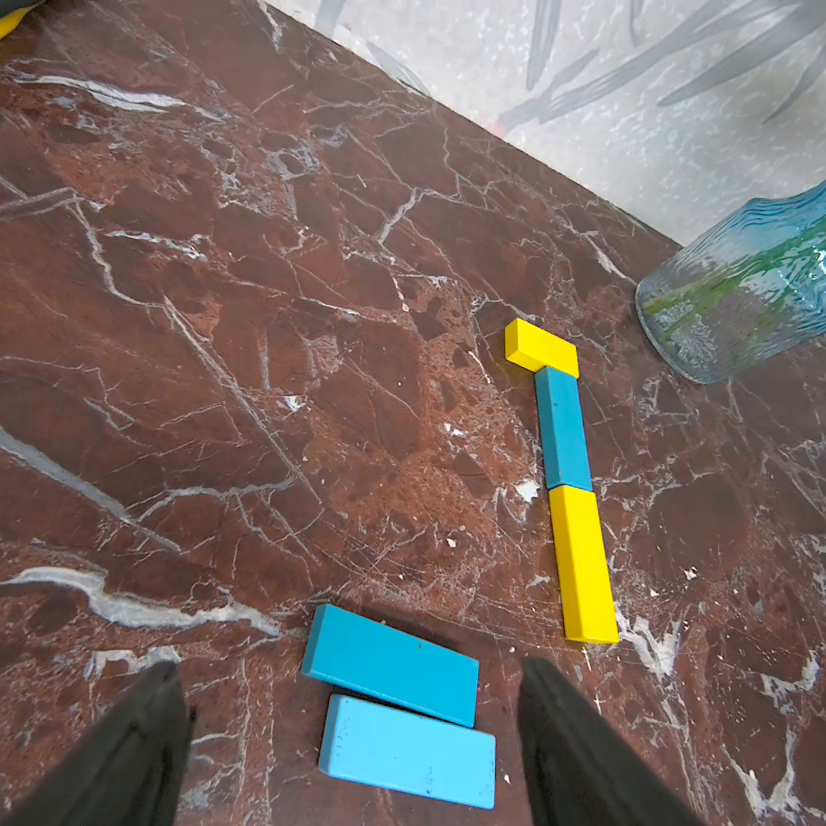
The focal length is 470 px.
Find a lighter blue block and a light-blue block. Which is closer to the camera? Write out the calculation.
Lighter blue block: pixel (556, 386), depth ≈ 35.8 cm
Light-blue block: pixel (387, 747), depth ≈ 21.3 cm
Comparison: 21.3 < 35.8
Closer: light-blue block
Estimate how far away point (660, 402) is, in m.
0.436
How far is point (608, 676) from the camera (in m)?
0.294
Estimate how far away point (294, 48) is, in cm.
41.0
